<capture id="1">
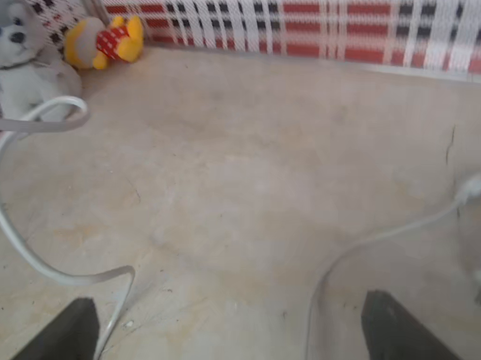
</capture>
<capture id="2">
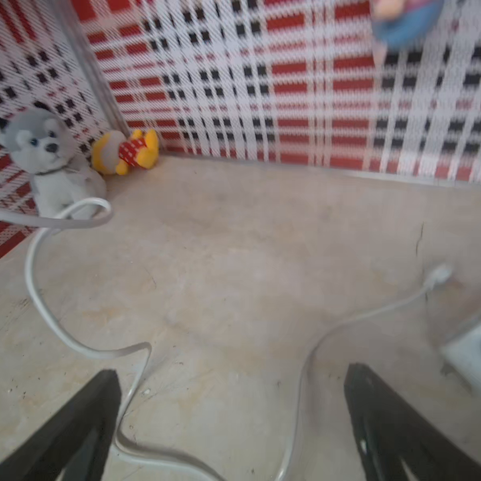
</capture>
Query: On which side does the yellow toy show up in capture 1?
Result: left
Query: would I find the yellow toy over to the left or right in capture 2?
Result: left
